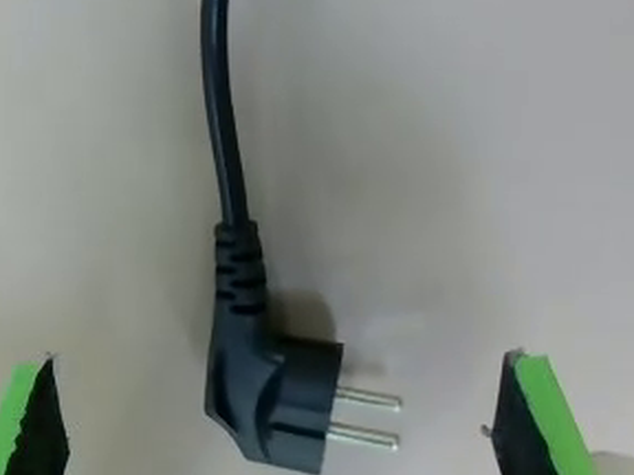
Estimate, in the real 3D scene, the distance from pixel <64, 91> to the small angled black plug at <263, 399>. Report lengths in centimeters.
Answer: Approximately 9.6 centimetres.
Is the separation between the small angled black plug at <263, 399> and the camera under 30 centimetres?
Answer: Yes.
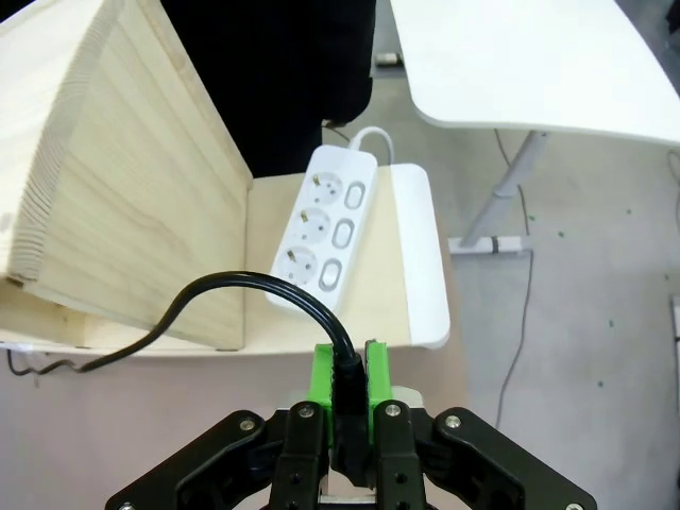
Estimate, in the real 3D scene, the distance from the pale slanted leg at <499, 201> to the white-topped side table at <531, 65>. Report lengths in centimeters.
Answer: Approximately 46.0 centimetres.
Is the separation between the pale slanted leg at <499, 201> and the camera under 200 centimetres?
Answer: Yes.
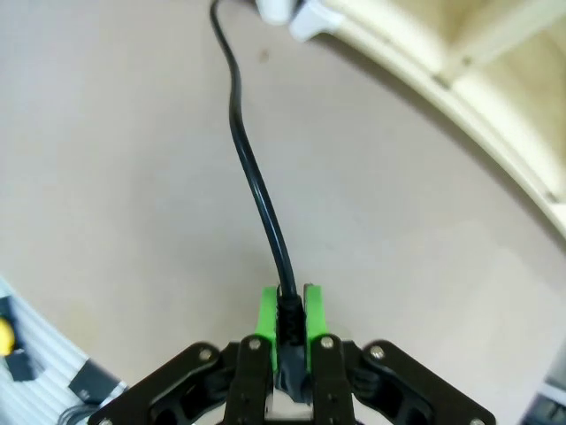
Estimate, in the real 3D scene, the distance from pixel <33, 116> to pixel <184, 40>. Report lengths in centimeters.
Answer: Approximately 19.3 centimetres.
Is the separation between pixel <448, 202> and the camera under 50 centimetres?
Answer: Yes.
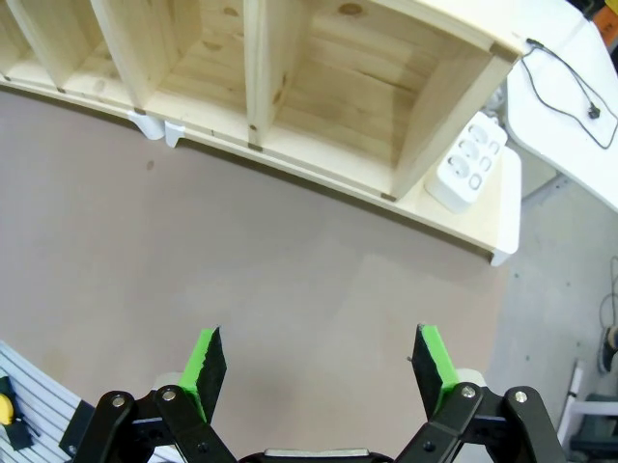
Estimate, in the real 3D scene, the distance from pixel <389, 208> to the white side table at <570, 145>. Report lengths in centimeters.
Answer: Approximately 58.0 centimetres.
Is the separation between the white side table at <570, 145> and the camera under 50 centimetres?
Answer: No.
